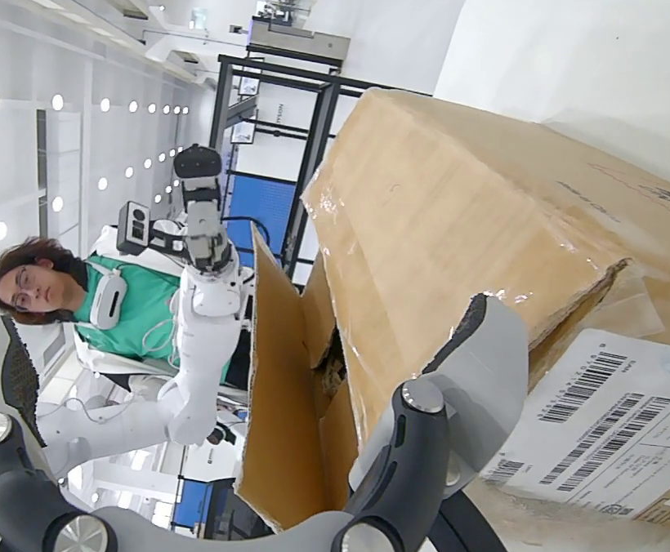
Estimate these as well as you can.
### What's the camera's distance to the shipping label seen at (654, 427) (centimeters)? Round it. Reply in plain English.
The camera is separated from the shipping label seen at (654, 427) by 16 centimeters.

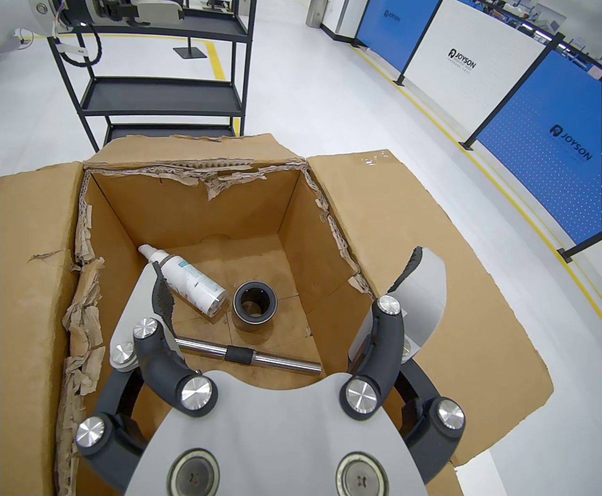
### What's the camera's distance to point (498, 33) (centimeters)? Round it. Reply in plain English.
The camera is separated from point (498, 33) by 177 centimeters.

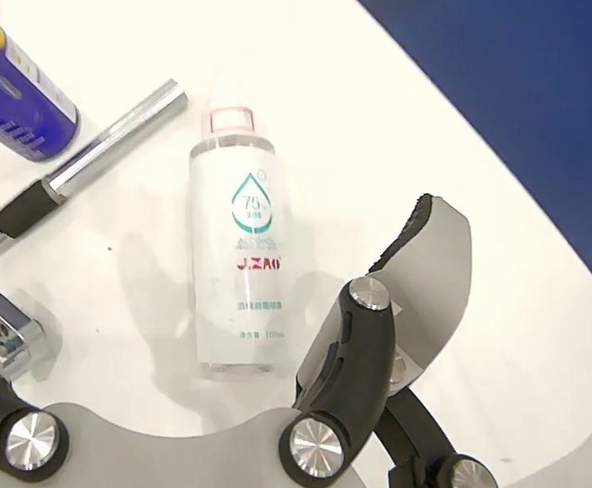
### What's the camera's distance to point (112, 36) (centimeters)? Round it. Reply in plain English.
The camera is separated from point (112, 36) by 22 centimeters.

